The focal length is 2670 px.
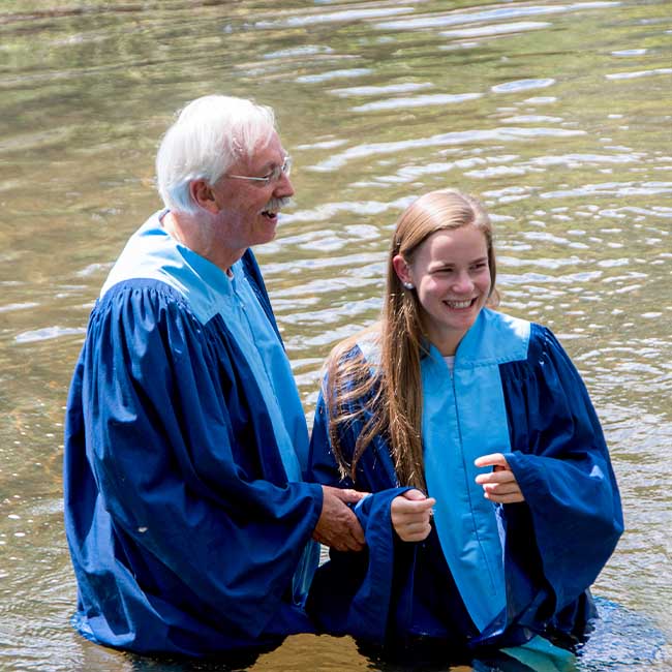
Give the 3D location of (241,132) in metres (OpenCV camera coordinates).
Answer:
(-0.30, -0.65, 8.52)

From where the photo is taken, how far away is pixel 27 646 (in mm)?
9586

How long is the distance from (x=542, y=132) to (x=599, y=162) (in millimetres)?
1967

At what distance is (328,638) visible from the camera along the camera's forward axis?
29.6 feet

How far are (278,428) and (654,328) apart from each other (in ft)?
21.2

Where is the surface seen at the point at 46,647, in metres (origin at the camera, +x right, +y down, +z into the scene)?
(-1.03, 1.11, 9.50)

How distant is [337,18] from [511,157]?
13.9 m

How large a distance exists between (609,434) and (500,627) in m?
4.56

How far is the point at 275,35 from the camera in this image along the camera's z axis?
3391cm

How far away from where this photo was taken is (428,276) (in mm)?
8523

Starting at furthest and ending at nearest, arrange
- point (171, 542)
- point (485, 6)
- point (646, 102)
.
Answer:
point (485, 6) > point (646, 102) > point (171, 542)

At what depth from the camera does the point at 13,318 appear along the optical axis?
17016mm

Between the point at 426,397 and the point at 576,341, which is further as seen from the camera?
the point at 576,341

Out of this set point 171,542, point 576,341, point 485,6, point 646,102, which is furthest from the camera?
point 485,6

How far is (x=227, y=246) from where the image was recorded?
881 cm

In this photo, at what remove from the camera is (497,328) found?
878 cm

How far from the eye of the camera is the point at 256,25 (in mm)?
35750

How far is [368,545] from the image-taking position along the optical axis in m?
8.41

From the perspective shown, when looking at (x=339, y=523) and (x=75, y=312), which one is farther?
(x=75, y=312)

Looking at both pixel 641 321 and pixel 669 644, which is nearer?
pixel 669 644

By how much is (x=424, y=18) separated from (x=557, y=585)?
26.5 metres

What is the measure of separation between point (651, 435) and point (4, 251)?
792cm

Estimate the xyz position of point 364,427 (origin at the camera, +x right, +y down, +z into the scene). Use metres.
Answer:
(0.09, 0.30, 8.62)
